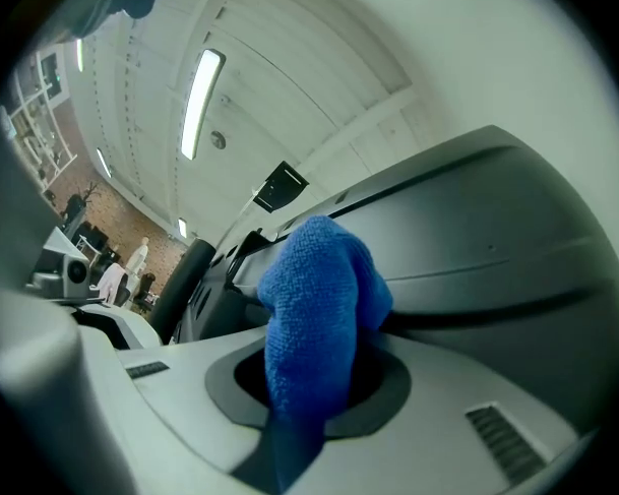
### Need the farther of the point at 348,164 and the cloth at 319,320 from the camera.
point at 348,164

### Tell me how far it is between the cloth at 319,320 and the point at 419,307. [centimetres] Leave out the unit.
7.1

### What's the distance from my viewpoint to the point at 419,307? [centimetres] Leave out the unit.
8.0

### How far back from the lens is the point at 432,211? [centimetres] Leave out the unit.
11.2

### Can you see whether the point at 397,160 or the point at 179,165 is farther from the camera?
point at 179,165

### What depth does the camera see the point at 361,282 at? [centimetres] Leave out the unit.
7.2

### Distance of the point at 290,125 from the lens? [centimetres] Leave out the unit.
121.4

